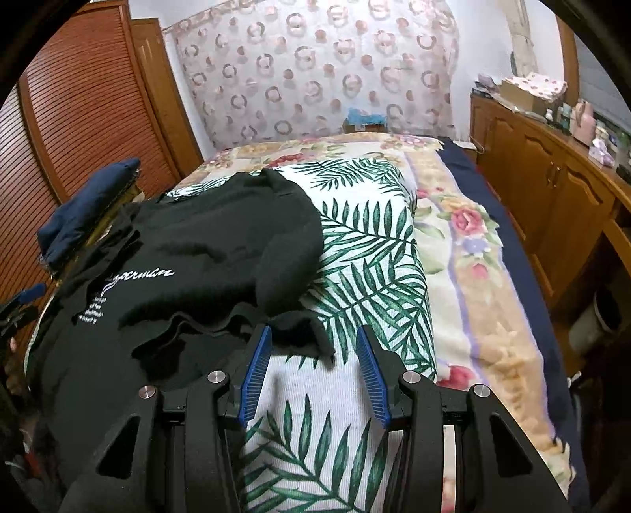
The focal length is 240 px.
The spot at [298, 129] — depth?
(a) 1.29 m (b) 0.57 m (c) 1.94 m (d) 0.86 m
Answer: c
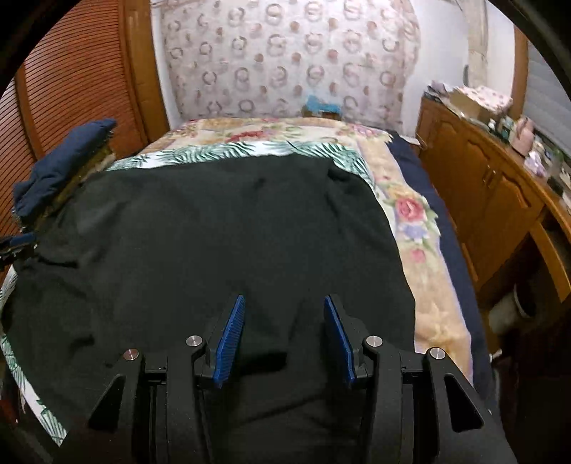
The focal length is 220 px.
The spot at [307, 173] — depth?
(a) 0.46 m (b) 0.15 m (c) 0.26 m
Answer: c
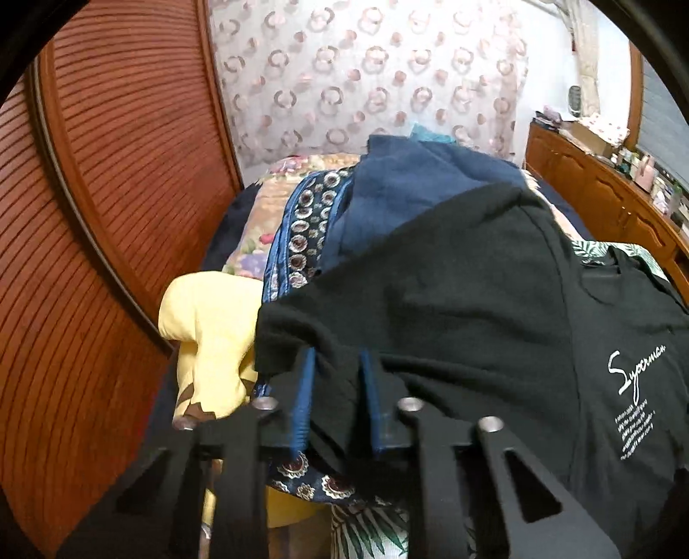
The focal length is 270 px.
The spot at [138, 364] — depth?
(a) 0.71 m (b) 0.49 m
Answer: b
